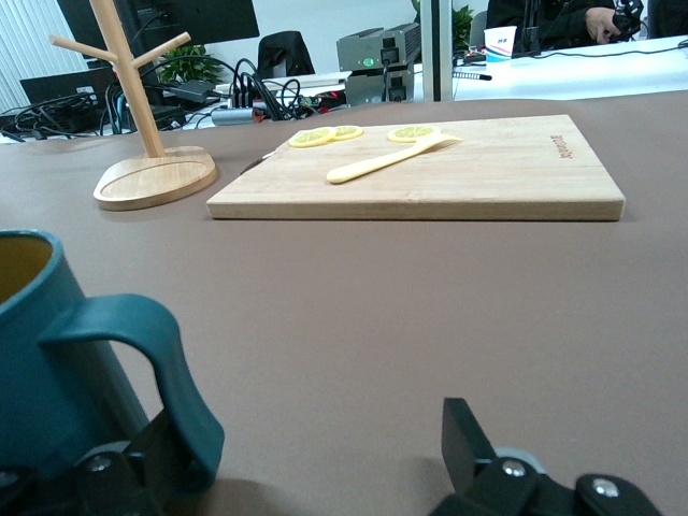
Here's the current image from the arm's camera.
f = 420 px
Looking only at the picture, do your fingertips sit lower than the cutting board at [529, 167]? Yes
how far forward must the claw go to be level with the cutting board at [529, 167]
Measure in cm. About 19.0 cm
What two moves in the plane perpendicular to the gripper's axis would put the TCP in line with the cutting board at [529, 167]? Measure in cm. Right: 16.0 cm, then up: 12.5 cm
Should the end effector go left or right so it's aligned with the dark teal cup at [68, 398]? Left
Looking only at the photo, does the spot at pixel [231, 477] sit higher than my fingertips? No
